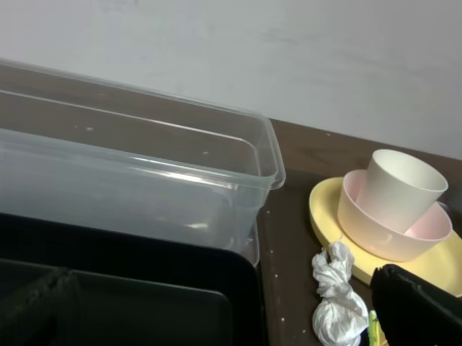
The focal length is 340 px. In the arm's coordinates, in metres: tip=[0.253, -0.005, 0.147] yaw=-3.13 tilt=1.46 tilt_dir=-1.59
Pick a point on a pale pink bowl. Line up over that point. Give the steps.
Pale pink bowl: at (391, 244)
Going straight down, the gripper lands: below the picture
Offset right in the picture ≈ 0.204 m
Offset up in the picture ≈ 0.179 m
Picture right, in the arm's axes = (cos(yaw), sin(yaw)) = (cos(-3.13), sin(-3.13)) = (-1.000, -0.012)
Picture up, in the arm's axes = (-sin(yaw), cos(yaw)) = (0.012, -1.000)
Move = offset right × picture right + offset up × picture up = 0.204 × (-1.000, -0.012) + 0.179 × (0.012, -1.000) = (-0.202, -0.181) m
Target = tip + move = (0.253, -0.005) + (-0.202, -0.181) = (0.051, -0.186) m
Length of the move = √((-0.202)² + (-0.181)²) = 0.271 m
Lined up before the move (within 0.02 m)? 0.271 ≥ 0.02, so no
